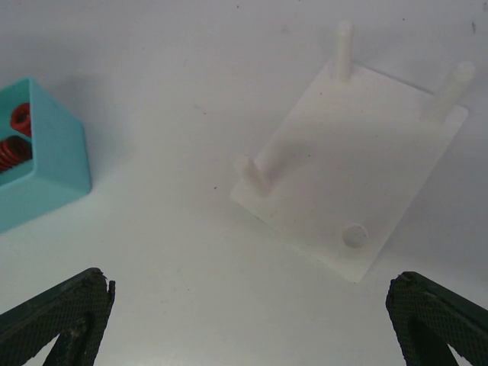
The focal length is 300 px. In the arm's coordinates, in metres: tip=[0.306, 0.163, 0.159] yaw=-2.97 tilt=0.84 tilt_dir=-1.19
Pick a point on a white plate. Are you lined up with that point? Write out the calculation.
White plate: at (358, 152)
Where the gripper would land, going straight down: (290, 291)
Error right in the image: about 0.062 m
Error up in the image: about 0.108 m
Image right, in the arm's axes = (cos(yaw), sin(yaw)) = (cos(-2.97), sin(-2.97)) = (-0.985, -0.171)
Image up, in the arm's axes = (-sin(yaw), cos(yaw)) = (0.171, -0.985)
Move = error right * image right + error up * image up = 0.062 * (-0.985, -0.171) + 0.108 * (0.171, -0.985) = (-0.043, -0.117) m
Goal = tip + move = (0.306, 0.163) + (-0.043, -0.117) = (0.263, 0.046) m
Length of the move = sqrt((-0.043)^2 + (-0.117)^2) = 0.125 m
Lined up (within 0.02 m)? 0.125 >= 0.02, so no
